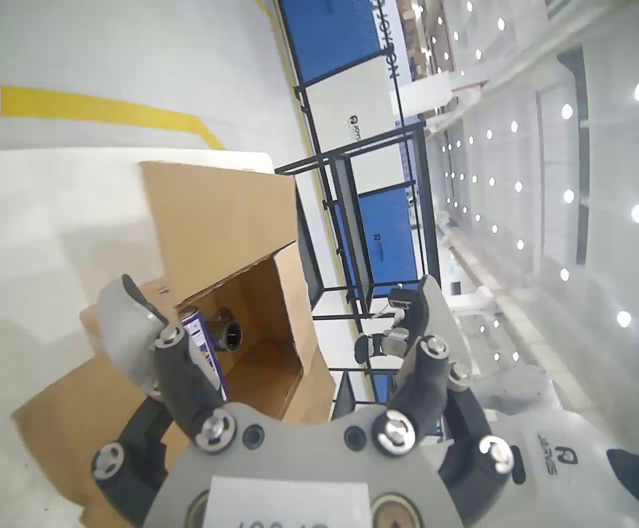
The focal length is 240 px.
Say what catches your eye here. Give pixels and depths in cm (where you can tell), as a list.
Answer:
- box (219, 225): 25.4 cm
- can (199, 340)

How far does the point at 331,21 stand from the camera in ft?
7.95

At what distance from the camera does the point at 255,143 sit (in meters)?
1.82

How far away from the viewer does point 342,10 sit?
2.35m

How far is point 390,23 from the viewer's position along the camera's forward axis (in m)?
2.34

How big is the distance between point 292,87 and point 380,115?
1055 millimetres

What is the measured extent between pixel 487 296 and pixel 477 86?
374.0 centimetres

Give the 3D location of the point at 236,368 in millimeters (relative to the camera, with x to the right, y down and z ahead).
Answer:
(-136, 200, 472)

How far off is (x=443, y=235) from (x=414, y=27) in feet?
12.80

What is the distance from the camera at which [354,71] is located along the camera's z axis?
8.236ft

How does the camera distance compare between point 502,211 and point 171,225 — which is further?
point 502,211

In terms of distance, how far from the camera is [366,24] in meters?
2.33

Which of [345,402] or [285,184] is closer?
[285,184]

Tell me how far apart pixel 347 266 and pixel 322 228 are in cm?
66.3

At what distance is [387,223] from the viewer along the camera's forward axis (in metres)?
2.98

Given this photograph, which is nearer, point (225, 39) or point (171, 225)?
point (171, 225)

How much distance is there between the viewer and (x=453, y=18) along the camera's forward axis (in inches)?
142.72

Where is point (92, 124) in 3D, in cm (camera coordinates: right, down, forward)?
(-79.4, -53.4, 82.8)
